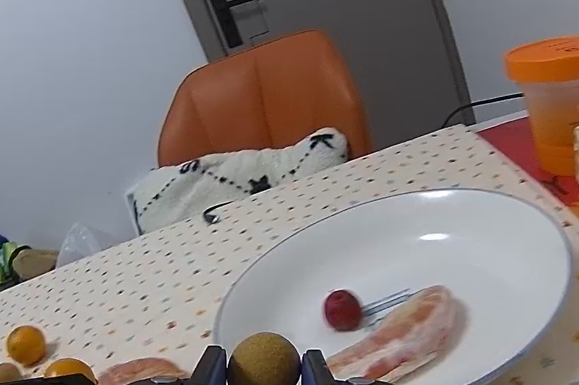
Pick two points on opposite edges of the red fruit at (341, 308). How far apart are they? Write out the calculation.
Actual size ≈ 2.3 cm
Edges: (340, 290), (344, 330)
Apparent size = √((344 − 340)² + (330 − 290)²) = 40 px
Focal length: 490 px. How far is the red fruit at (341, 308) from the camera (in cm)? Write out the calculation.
Depth = focal length × actual size / apparent size = 490 × 2.3 / 40 = 28.2 cm
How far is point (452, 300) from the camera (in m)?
0.24
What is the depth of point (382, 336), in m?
0.23
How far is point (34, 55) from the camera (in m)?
1.54
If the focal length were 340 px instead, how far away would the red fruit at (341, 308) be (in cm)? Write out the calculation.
Depth = focal length × actual size / apparent size = 340 × 2.3 / 40 = 19.5 cm
